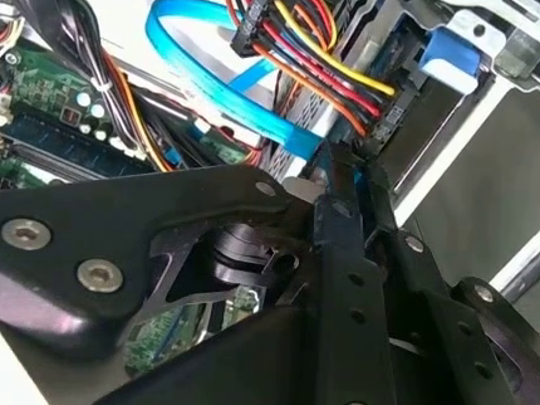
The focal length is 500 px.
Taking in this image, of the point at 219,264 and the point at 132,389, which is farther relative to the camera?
the point at 219,264

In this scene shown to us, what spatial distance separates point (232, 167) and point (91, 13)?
0.157 metres

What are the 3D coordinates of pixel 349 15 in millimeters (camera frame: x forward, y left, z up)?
(198, -32, 75)

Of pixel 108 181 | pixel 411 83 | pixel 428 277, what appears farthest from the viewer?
pixel 411 83

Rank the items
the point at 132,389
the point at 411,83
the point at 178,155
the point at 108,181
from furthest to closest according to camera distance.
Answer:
the point at 178,155 > the point at 411,83 > the point at 108,181 > the point at 132,389

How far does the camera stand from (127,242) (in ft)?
0.260

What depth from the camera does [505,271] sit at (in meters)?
0.165

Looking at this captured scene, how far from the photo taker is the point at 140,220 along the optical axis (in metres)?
0.085

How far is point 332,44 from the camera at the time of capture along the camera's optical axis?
0.657 feet

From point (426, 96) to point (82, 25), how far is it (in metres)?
0.156

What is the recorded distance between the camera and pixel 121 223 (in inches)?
3.24

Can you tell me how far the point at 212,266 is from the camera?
0.352 ft

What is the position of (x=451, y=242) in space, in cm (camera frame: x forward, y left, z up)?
(24.6, -9.2, -2.0)

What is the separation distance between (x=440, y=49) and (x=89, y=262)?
0.110 meters

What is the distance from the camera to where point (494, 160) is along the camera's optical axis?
0.234 metres

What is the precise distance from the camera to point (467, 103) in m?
0.150

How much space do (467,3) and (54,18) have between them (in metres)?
0.156

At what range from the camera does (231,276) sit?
0.354 feet

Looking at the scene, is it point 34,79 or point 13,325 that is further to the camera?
point 34,79

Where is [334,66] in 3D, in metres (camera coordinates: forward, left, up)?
(0.146, -0.019, 0.040)

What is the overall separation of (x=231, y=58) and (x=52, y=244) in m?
0.246

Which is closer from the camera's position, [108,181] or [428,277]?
[108,181]
